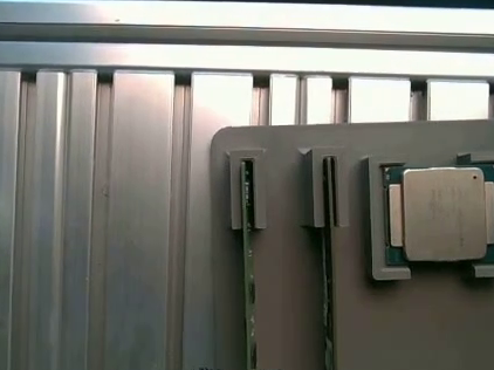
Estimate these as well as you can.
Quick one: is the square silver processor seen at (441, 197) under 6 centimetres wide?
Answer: Yes.
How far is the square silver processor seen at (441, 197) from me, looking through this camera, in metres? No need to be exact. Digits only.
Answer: 0.21
